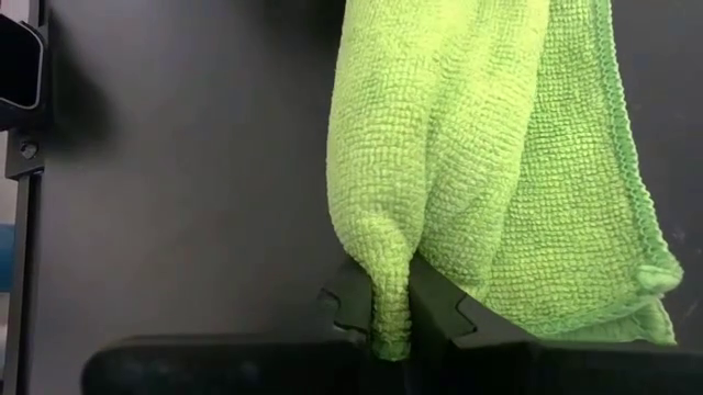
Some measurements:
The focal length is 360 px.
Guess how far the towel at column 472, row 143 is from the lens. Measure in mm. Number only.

103

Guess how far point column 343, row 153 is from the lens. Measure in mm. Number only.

96

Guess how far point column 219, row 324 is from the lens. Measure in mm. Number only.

117

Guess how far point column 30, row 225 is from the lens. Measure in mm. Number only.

144

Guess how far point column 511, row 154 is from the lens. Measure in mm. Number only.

106

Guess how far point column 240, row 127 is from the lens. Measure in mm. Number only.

134

